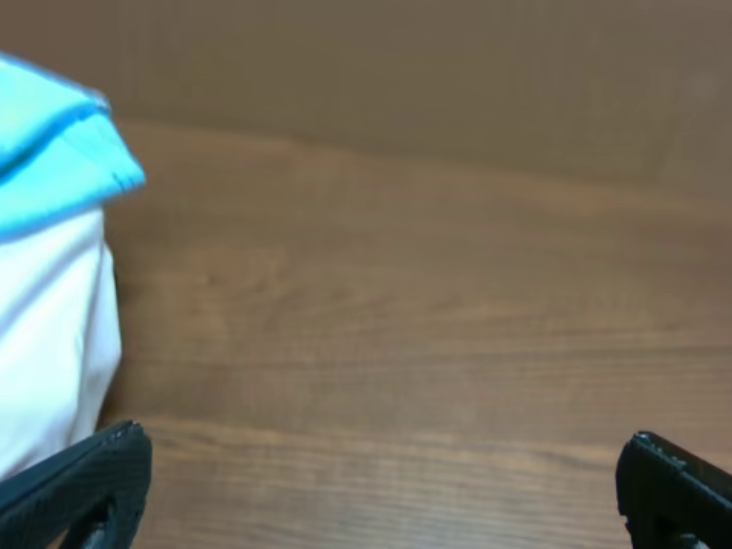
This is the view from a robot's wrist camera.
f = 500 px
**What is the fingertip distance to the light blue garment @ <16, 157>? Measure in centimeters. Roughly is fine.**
25cm

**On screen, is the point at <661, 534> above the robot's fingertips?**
no

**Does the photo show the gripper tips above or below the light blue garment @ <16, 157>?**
below

